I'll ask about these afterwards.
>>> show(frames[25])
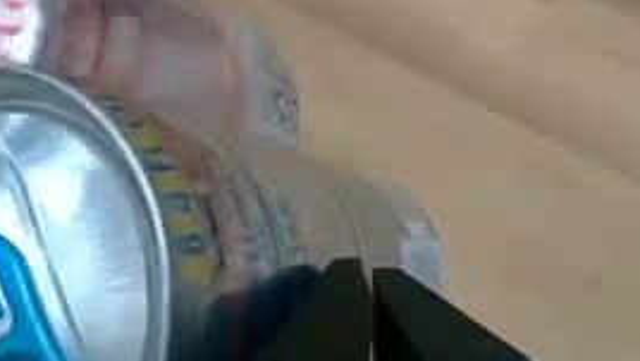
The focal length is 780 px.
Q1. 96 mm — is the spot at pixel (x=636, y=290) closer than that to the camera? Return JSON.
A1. {"result": false}

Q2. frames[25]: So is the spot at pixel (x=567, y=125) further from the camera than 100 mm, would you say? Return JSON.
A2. {"result": true}

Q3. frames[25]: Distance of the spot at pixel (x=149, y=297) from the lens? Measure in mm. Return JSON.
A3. {"result_mm": 83}

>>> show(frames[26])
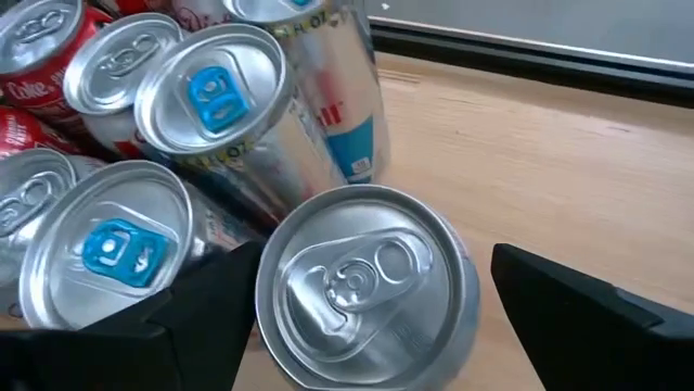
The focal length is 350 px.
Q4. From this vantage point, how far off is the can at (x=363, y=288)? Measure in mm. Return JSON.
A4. {"result_mm": 91}

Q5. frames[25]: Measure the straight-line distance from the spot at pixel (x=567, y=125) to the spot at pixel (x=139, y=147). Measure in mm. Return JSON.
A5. {"result_mm": 171}

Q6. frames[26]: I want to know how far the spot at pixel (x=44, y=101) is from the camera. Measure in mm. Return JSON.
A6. {"result_mm": 161}

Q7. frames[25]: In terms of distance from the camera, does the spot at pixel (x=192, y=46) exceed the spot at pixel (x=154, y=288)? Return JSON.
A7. {"result": true}

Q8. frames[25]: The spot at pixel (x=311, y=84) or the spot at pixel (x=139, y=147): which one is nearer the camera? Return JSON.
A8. {"result": "spot at pixel (x=139, y=147)"}

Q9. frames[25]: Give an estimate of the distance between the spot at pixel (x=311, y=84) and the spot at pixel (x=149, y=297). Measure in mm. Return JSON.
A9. {"result_mm": 183}

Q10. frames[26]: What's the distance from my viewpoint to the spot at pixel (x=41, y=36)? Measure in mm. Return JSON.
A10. {"result_mm": 162}

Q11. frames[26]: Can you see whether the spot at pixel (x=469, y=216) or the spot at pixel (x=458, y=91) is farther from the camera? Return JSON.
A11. {"result": "spot at pixel (x=458, y=91)"}

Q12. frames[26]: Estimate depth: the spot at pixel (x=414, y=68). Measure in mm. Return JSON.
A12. {"result_mm": 324}

